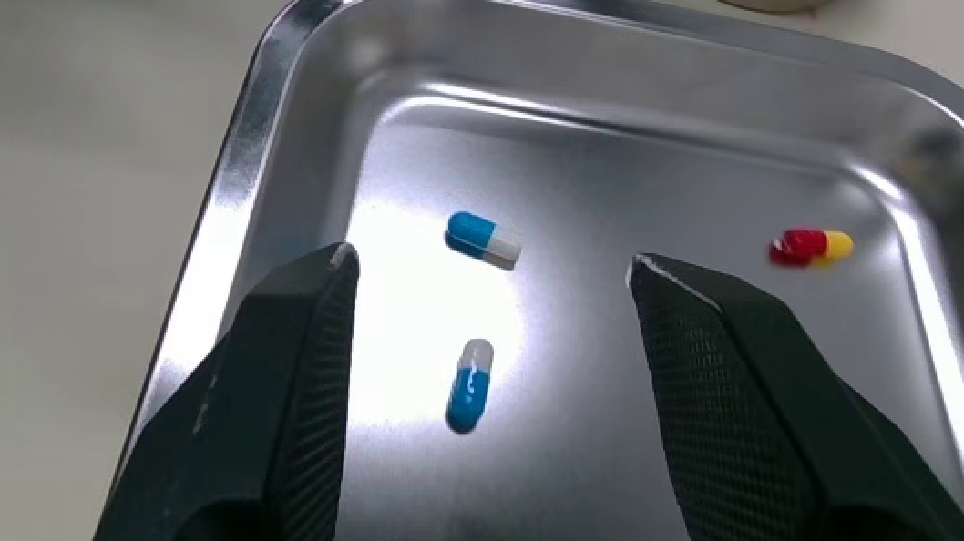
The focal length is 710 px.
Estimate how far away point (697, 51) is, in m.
0.199
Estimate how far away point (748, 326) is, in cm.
7.2
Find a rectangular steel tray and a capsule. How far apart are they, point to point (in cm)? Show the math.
Rectangular steel tray: pixel (616, 128), depth ≈ 20.7 cm
Capsule: pixel (471, 383), depth ≈ 16.1 cm
Difference across the image ≈ 7.8 cm
Depth difference = 20.7 - 16.1 = 4.6 cm
Distance = √(difference across the image² + depth difference²) = √(7.8² + 4.6²) = 9.1 cm
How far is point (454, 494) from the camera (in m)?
0.152
